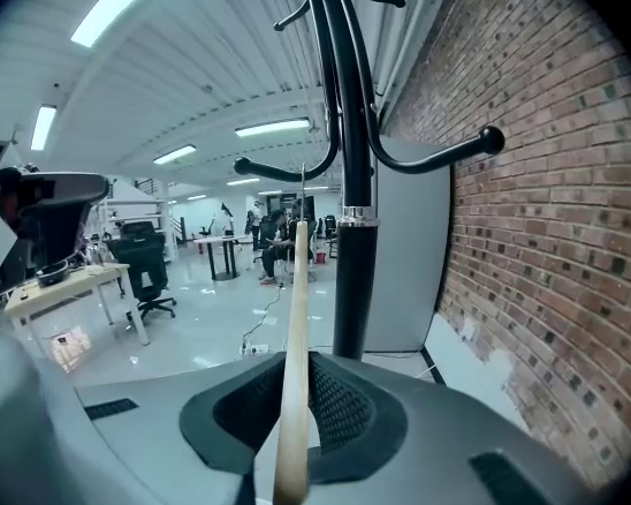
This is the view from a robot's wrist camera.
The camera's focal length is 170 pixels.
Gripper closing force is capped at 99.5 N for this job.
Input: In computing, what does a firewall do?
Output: A firewall monitors network traffic and blocks or allows it according to set security rules.
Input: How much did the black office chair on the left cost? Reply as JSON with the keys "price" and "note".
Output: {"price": null, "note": "The photo cannot show what the chair cost."}
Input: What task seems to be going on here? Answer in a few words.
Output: Possibly hanging something on a rack
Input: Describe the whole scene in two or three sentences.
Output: A wide-angle view shows a bright, open indoor workspace with a glossy floor, strip lights on the ceiling and a brick wall on the right. A dark stand with curved, knob-ended arms rises in the foreground, next to a long pale strip of what may be wood. Desks, office chairs and a few people can be seen further back.
Input: Am I right that the pole at (350,197) is closer to the camera than the spot at (397,278), or not? True or false?
Output: true
Input: How far are the pole at (350,197) and the spot at (167,181) from each other? Reply in plain English.
Output: The distance of the pole at (350,197) from the spot at (167,181) is about 5.70 m.
Input: Tell me how far into the scene the spot at (394,294) sits, measured from the camera. Reply in plain English.
Output: The camera depth at the spot at (394,294) is 1.11 m.
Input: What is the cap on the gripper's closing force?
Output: The gripper's closing force is capped at 99.5 N.
Input: hey which is further back, the spot at (263,293) or the spot at (316,277)
Reply in plain English.
Output: Comparing the spot at (263,293) with the spot at (316,277), the object at greater depth is the spot at (316,277).
